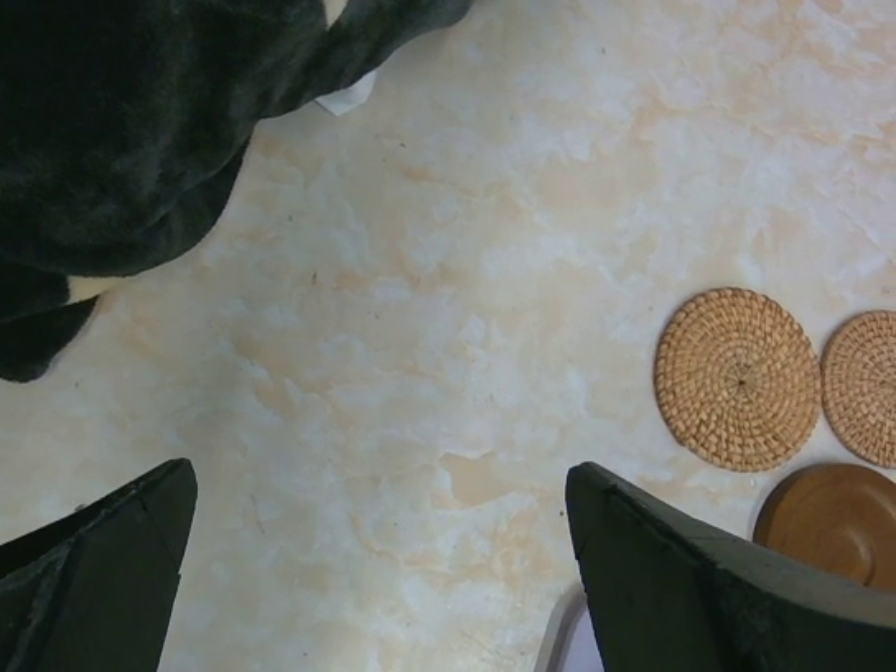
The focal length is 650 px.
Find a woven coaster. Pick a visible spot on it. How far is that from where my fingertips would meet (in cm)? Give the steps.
Where the fingertips would meet: pixel (381, 479), depth ~ 14.9 cm
Woven coaster: pixel (737, 366), depth ~ 36.9 cm
Ahead = object depth - fingertip depth = 36.9 - 14.9 = 22.0 cm
Right of the fingertips ~ 20.7 cm
Down from the fingertips ~ -3.6 cm
Straight-line distance = sqrt(ahead**2 + right**2 + down**2) = sqrt(22.0**2 + 20.7**2 + (-3.6)**2) = 30.4 cm
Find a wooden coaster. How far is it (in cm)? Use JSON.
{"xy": [827, 518], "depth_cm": 36.4}
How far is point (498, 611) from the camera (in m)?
0.333
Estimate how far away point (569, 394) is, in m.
0.354
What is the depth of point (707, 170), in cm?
38.6
